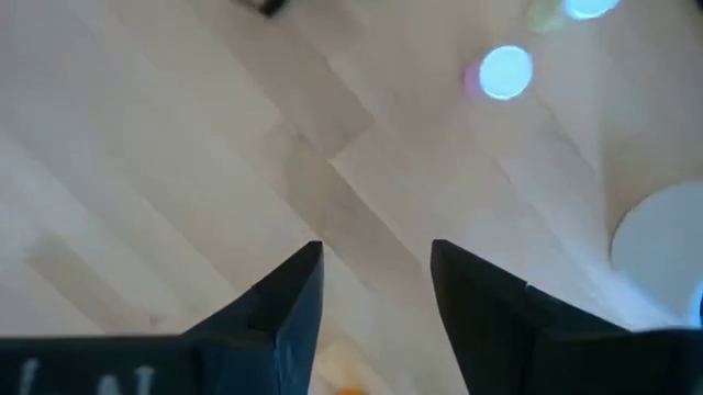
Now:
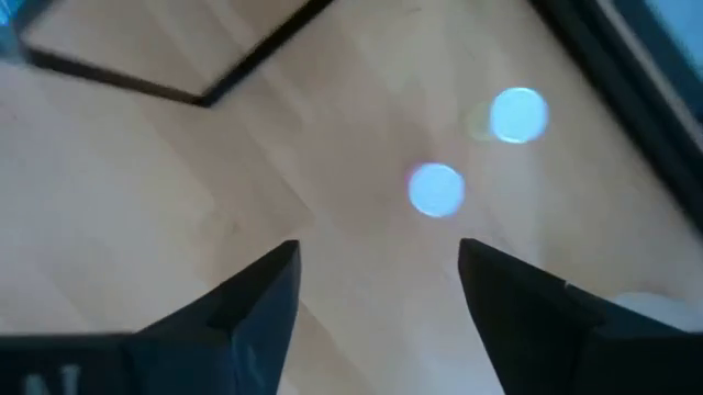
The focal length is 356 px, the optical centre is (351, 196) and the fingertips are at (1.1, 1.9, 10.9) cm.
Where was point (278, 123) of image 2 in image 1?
[336, 28]
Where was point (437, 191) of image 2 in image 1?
[505, 74]
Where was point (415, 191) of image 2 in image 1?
[484, 75]
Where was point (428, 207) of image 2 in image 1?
[496, 91]
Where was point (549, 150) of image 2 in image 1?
[619, 26]
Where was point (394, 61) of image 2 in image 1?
out of view
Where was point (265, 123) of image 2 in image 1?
[324, 29]
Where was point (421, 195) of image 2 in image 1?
[489, 80]
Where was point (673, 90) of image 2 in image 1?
out of view
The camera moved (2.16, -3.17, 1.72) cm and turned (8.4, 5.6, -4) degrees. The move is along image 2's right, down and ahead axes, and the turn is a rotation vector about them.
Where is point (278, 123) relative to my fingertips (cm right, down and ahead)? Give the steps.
Match in image 1: (336, 28)
Lens distortion: small
Without the rotation = (336, 28) rotated by (-8.4, -5.6, 4) degrees = (312, 85)
Shift in y = 85 - 123 = -38 px
Pixels from centre = 85 - 196 = -111 px
Depth = (focal length · move down - pixels from centre · move ahead) / shift = (356 · (-3.17) - (-111) · 1.72) / (-38) = (-1128.52 - (-190.92)) / (-38) = -937.6 / (-38) = 24.7 cm
Right of the camera = (x - centre x) · depth / focal length = (278 - 351) · 24.7 / 356 = -5.1 cm
Down from the camera = (y - centre y) · depth / focal length = (123 - 196) · 24.7 / 356 = -5.1 cm
From the fingertips = (right, down, depth) - fingertips = (-5.1, -5.1, 24.7) - (1.1, 1.9, 10.9) = (-6.2, -7.0, 13.8) cm
Between the fingers? no
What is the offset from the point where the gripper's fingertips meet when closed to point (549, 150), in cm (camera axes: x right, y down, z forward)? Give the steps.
Match in image 1: (619, 26)
Lens distortion: small
Without the rotation = (619, 26) rotated by (-8.4, -5.6, 4) degrees = (565, 110)
Shift in y = 110 - 150 = -40 px
Pixels from centre = 110 - 196 = -86 px
Depth = (focal length · move down - pixels from centre · move ahead) / shift = (356 · (-3.17) - (-86) · 1.72) / (-40) = (-1128.52 - (-147.92)) / (-40) = -980.6 / (-40) = 24.5 cm
Right of the camera ≈ 13.8 cm
Down from the camera ≈ -3.2 cm
From the fingertips = (right, down, depth) - fingertips = (13.8, -3.2, 24.5) - (1.1, 1.9, 10.9) = (12.7, -5.1, 13.6) cm
Between the fingers? no
